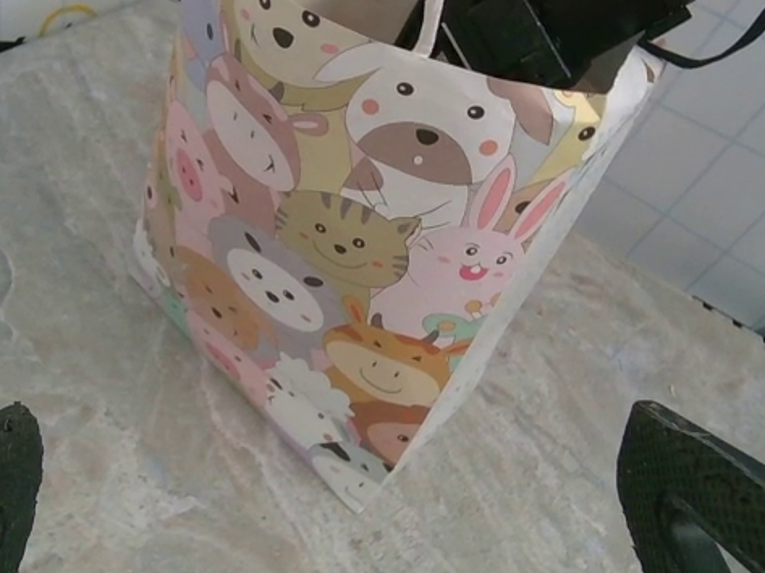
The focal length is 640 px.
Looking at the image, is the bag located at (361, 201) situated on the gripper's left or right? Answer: For the bag, it's right.
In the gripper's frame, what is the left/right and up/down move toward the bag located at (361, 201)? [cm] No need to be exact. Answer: It's 1 centimetre to the right and 2 centimetres down in the gripper's frame.
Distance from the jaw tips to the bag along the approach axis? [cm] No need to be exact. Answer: I'd say 13 centimetres.
